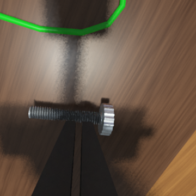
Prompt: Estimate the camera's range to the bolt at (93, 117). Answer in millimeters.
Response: 119 mm

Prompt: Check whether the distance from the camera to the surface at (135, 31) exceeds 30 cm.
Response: No

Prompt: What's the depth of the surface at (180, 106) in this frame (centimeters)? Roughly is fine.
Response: 14 cm

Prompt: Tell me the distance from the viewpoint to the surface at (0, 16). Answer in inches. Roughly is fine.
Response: 4 in

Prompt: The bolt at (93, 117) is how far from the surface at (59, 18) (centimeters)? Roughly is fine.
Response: 7 cm

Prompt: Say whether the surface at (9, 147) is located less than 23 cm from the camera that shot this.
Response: Yes

